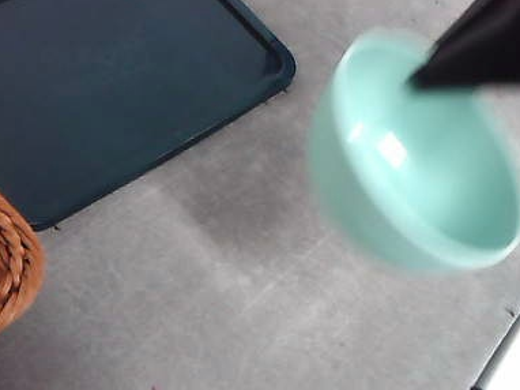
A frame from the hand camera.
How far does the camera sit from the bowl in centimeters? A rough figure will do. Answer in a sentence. Measured from the camera, the bowl is 36 centimetres away.
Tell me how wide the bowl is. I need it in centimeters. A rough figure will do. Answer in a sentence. The bowl is approximately 11 centimetres in width.
